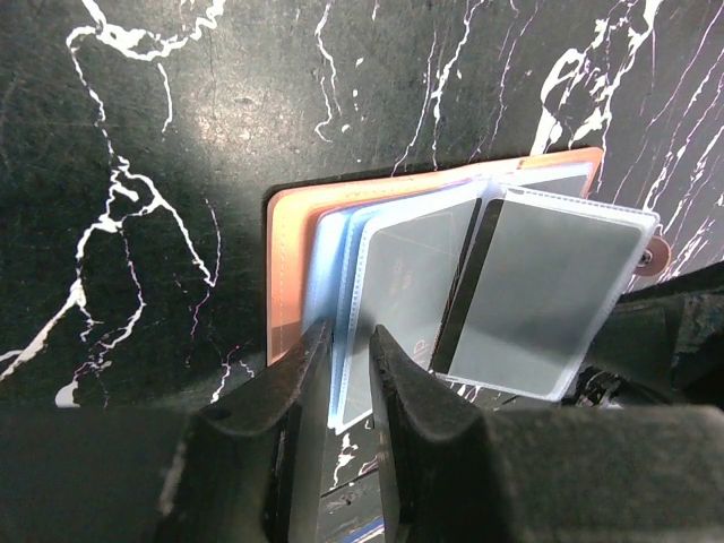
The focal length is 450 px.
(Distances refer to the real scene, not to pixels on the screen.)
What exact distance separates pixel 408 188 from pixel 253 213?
0.051 metres

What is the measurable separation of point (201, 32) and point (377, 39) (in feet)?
0.144

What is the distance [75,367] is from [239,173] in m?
0.064

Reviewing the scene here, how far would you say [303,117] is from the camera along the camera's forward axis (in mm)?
111

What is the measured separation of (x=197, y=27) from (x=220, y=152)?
0.026 metres

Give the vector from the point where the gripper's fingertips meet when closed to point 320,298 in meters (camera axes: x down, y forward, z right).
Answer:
(-0.012, -0.013, -0.008)

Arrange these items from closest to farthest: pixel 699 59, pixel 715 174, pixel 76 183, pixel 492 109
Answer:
pixel 76 183
pixel 492 109
pixel 699 59
pixel 715 174

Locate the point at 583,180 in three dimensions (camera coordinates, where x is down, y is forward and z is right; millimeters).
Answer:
(-41, 191, 100)

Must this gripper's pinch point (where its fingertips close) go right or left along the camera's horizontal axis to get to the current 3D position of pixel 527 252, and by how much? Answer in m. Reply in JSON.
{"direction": "right", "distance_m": 0.065}

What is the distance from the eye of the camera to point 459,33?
12.4cm

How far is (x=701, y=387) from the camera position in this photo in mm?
180

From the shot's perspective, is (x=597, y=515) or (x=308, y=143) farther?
(x=308, y=143)

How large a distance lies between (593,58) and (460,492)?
0.584ft

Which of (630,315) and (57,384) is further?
(630,315)

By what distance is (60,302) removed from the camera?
101mm

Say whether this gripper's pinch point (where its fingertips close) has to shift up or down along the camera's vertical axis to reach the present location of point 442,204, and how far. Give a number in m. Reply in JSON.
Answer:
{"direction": "up", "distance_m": 0.042}

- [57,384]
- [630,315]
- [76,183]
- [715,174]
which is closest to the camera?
[76,183]

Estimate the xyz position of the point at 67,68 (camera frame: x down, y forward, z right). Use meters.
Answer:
(-0.038, 0.080, -0.052)

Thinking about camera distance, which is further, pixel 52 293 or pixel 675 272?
pixel 675 272

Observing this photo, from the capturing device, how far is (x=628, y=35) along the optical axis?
168mm

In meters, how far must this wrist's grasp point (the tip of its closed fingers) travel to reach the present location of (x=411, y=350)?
0.040

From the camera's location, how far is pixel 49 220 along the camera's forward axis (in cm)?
9.1

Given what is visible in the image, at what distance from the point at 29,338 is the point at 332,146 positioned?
8.7 cm

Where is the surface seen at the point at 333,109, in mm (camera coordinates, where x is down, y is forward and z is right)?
(-43, 114, -5)

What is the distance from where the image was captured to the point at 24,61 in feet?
0.249

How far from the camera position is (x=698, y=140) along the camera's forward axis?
25.8cm

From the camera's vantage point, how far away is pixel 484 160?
6.24 inches
